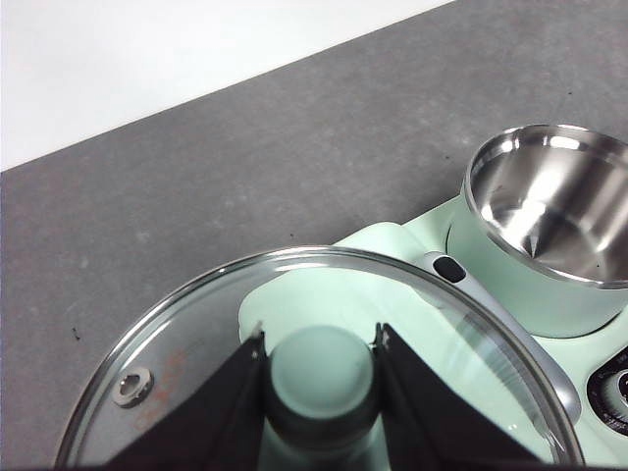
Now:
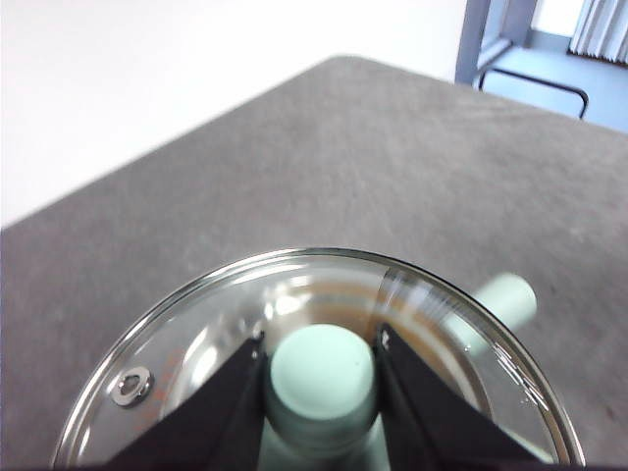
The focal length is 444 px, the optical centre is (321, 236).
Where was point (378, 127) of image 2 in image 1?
[604, 36]
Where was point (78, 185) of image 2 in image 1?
[336, 45]
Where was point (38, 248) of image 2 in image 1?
[311, 87]
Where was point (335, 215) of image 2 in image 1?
[549, 107]
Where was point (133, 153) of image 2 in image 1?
[379, 24]
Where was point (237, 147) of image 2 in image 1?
[466, 33]
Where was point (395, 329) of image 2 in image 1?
moved
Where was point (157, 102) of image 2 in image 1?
out of view
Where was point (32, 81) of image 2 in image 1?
out of view
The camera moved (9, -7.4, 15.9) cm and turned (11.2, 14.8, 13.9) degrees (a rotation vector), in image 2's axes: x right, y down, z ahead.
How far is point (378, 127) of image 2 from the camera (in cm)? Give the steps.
Same point in image 1: (604, 36)
Lens distortion: small
Without the rotation = (604, 36) rotated by (-11.2, -14.8, -13.9) degrees = (415, 109)
Parallax in x = 415 - 378 = 37 px
Pixels from centre = 415 - 321 = 94 px
Depth = (focal length · move right - pixels from centre · move ahead) / parallax = (444 · 9 - 94 · 15.9) / 37 = (3996 - 1494.6) / 37 = 2501.4 / 37 = 67.6 cm
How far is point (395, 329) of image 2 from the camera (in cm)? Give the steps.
Same point in image 1: it moved, so can't triangulate
Depth by eye ≈ 17.7 cm
